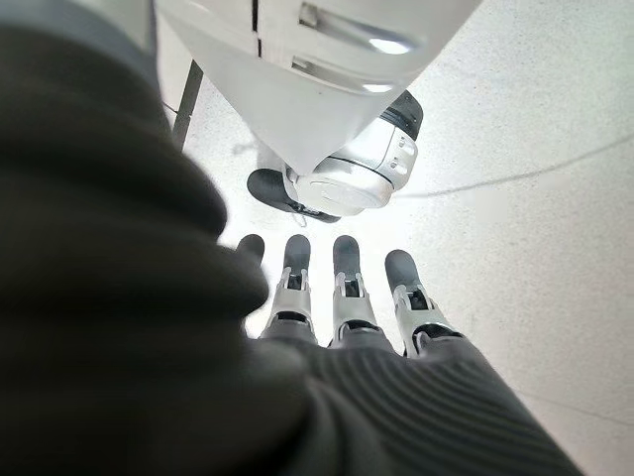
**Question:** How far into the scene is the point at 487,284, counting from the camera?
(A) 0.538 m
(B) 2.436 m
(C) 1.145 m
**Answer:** A

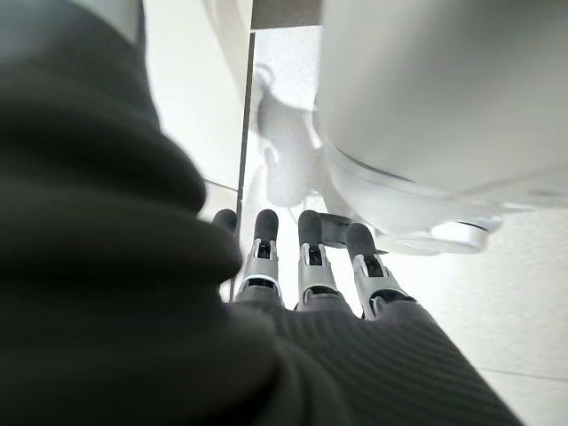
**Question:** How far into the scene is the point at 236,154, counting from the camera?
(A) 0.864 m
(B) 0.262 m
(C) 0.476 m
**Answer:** C

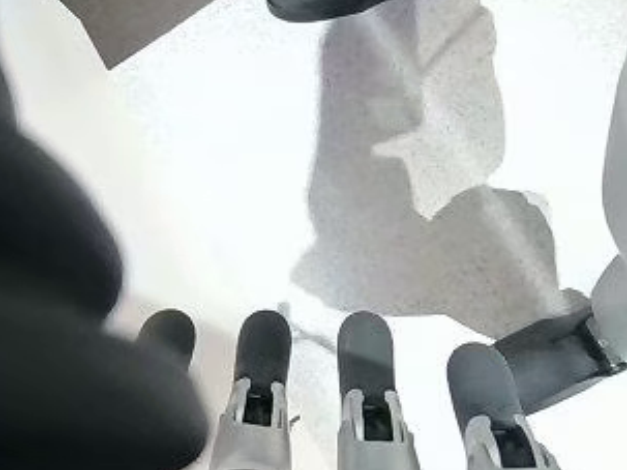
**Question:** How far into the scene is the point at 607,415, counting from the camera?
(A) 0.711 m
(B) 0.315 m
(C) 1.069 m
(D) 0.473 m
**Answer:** D

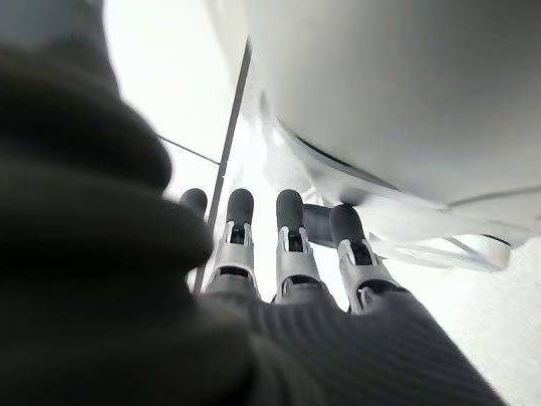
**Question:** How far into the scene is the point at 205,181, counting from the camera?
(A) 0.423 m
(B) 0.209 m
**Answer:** A

